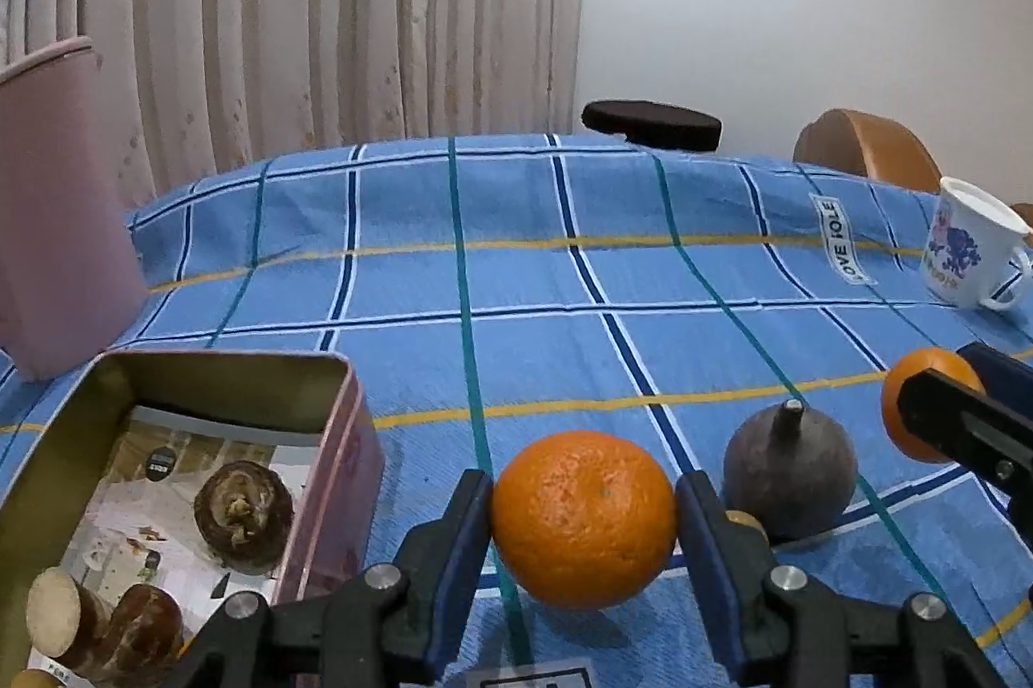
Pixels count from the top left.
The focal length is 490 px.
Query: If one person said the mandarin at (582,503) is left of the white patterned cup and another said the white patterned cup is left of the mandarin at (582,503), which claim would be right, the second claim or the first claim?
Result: The first claim
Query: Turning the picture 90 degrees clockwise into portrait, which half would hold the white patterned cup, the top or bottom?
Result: Bottom
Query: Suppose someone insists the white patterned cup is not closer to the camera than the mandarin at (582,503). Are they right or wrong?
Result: Right
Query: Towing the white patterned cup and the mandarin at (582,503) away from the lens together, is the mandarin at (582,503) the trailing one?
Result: Yes
